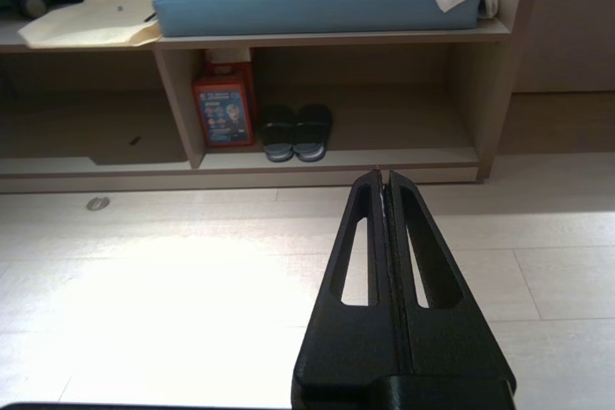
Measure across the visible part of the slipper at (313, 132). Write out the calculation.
Physical size ≈ 10.0 cm
Edge pixels: (295, 130), (328, 135)
Apparent size = √((328 - 295)² + (135 - 130)²) = 33 px
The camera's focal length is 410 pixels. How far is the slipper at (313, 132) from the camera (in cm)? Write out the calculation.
Depth = focal length × physical size / apparent size = 410 × 10.0 / 33 = 124.2 cm
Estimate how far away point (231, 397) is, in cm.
72.3
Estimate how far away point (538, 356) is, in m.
0.786
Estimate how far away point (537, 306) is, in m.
0.871
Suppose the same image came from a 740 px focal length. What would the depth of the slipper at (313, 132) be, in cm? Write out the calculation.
Depth = focal length × physical size / apparent size = 740 × 10.0 / 33 = 224.2 cm
